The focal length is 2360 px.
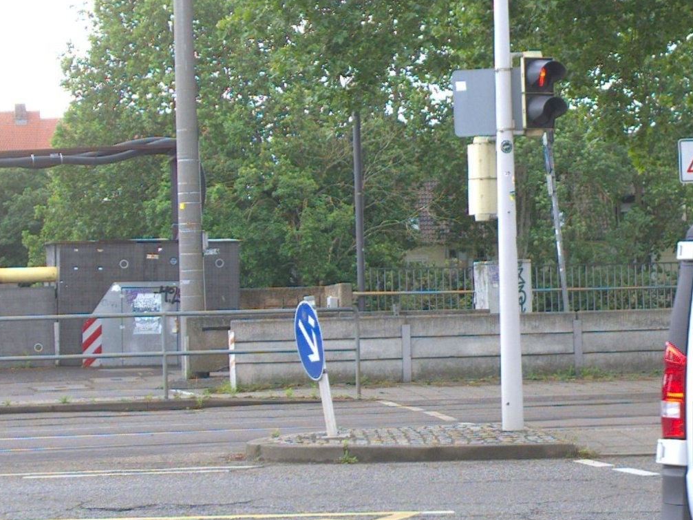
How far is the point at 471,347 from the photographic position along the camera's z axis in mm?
28200

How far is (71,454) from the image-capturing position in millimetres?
18673

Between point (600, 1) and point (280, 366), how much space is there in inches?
449

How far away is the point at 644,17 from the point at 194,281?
10697 millimetres

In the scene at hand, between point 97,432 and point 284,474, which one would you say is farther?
point 97,432

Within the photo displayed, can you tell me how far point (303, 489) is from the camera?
1537 centimetres

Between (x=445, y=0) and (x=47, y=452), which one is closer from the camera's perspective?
(x=47, y=452)

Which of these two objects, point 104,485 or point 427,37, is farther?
point 427,37

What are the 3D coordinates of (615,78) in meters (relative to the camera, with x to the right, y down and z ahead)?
(4.82, -3.24, 42.44)

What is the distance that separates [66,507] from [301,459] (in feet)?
9.32

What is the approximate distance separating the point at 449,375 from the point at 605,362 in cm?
191

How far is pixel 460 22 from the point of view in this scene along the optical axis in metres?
34.6

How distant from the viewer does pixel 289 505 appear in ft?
47.2

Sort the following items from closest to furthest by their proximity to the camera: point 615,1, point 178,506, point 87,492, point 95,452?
point 178,506 → point 87,492 → point 95,452 → point 615,1

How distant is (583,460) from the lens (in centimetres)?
1677

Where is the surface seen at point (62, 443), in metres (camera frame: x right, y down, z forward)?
(-2.35, 1.51, 19.46)

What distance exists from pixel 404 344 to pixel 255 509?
1388 centimetres

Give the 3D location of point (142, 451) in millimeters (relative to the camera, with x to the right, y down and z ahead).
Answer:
(-1600, 1490, 18435)

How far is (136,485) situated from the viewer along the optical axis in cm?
1601

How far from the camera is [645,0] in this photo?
123 ft

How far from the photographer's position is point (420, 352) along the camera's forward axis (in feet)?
92.2

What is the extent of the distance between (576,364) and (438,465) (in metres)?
11.8

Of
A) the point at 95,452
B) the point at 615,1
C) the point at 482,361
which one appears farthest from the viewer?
the point at 615,1
